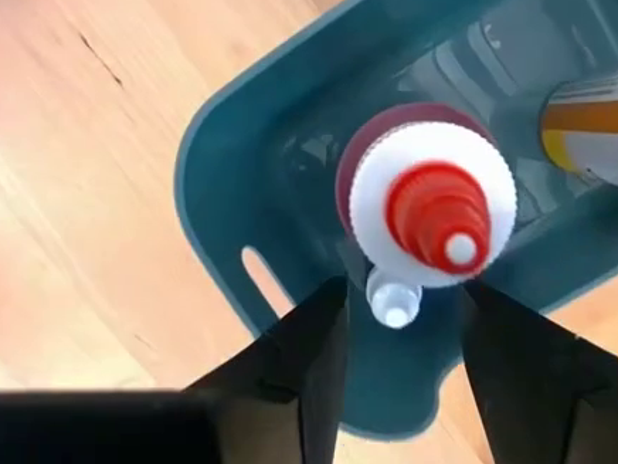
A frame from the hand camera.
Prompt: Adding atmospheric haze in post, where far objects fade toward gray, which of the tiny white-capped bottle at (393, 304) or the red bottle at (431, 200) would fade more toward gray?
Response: the tiny white-capped bottle

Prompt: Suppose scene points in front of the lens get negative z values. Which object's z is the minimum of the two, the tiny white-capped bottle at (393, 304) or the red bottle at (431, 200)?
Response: the tiny white-capped bottle

